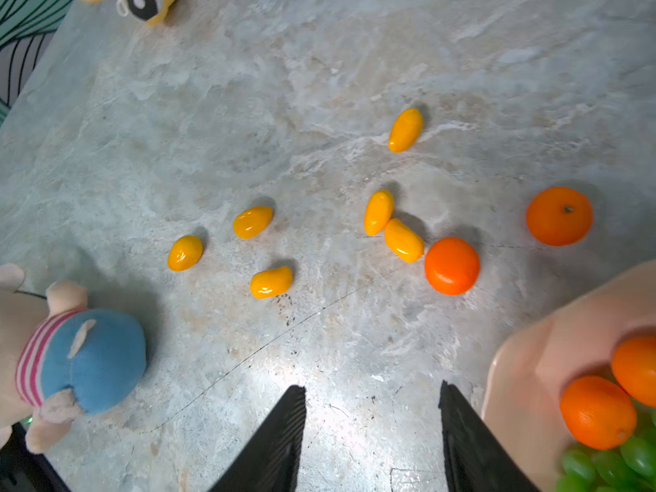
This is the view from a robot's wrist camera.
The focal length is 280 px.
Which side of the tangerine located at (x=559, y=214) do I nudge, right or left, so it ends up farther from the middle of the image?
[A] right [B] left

B

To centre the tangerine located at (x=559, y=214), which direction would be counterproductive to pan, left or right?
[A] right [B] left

B

